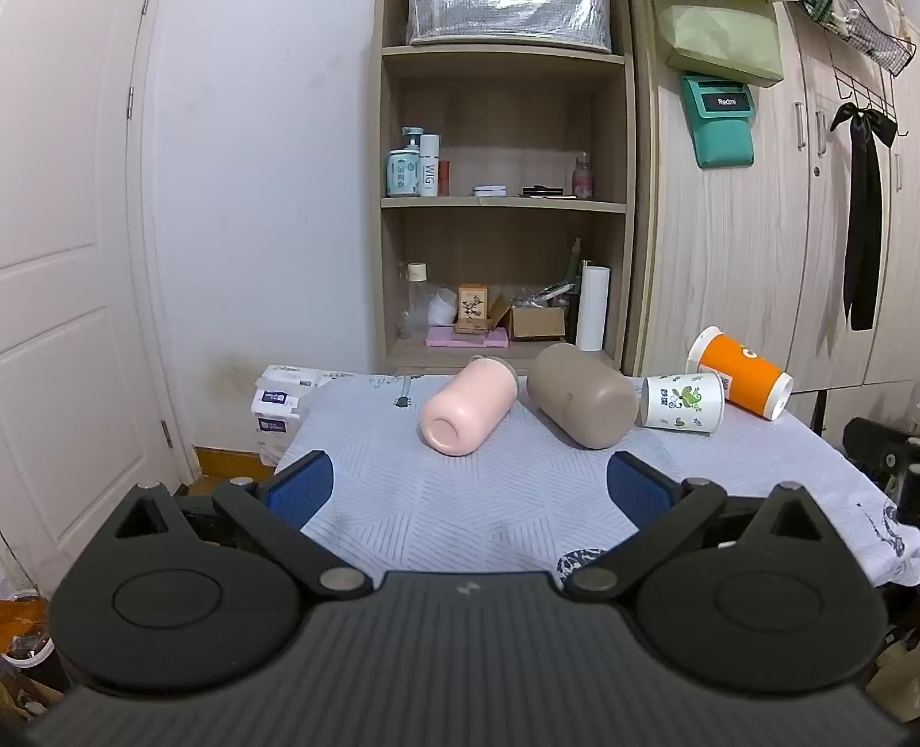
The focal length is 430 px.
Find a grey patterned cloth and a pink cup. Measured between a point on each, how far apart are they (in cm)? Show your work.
Grey patterned cloth: pixel (528, 501), depth ≈ 31.7 cm
Pink cup: pixel (458, 418), depth ≈ 35.7 cm
Difference across the image ≈ 8.2 cm
Depth difference = 35.7 − 31.7 = 4.0 cm
Distance = √(difference across the image² + depth difference²) = √(8.2² + 4.0²) = 9.1 cm
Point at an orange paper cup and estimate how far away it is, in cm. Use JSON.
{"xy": [755, 385], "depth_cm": 42.7}
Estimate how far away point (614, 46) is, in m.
0.640
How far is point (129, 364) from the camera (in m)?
1.007
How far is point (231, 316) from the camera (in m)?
1.165
